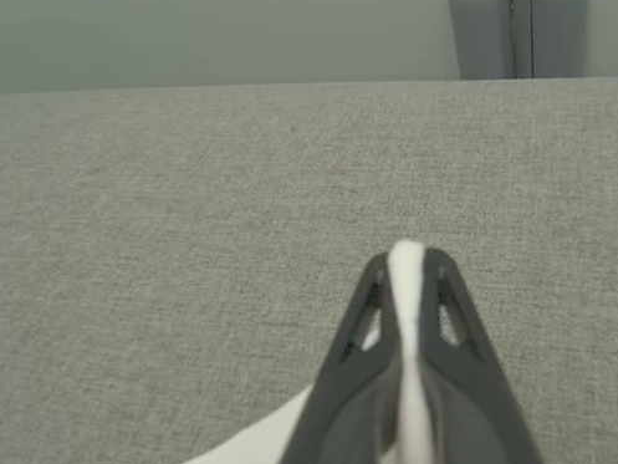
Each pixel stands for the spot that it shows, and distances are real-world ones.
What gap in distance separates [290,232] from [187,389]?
5.5 cm

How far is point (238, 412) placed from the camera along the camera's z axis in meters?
0.16

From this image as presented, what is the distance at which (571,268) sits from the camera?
0.16m

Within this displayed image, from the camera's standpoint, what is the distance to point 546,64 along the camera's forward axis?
1.592 ft

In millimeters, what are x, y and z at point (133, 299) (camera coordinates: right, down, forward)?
(-52, 20, 194)

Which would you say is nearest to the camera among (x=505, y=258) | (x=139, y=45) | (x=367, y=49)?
(x=505, y=258)

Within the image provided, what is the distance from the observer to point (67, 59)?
672mm

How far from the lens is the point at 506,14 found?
472mm

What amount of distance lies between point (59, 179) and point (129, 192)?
3.7 cm

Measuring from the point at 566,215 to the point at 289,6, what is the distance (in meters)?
0.42

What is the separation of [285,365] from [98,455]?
51 millimetres

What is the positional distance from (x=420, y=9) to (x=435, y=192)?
0.35 metres

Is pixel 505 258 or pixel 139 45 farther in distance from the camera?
pixel 139 45

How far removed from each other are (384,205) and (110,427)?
0.10 meters

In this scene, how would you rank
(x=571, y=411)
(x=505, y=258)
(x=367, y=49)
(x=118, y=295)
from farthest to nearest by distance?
(x=367, y=49) → (x=118, y=295) → (x=505, y=258) → (x=571, y=411)

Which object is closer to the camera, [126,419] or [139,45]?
[126,419]

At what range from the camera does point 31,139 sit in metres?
0.28

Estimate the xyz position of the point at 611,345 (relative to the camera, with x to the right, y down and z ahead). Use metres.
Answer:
(0.072, 0.027, 0.139)

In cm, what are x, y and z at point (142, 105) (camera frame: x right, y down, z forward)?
(-7.0, -5.5, 27.3)

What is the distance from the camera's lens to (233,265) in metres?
0.19

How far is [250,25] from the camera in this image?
1.838 ft

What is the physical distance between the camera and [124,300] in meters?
0.19
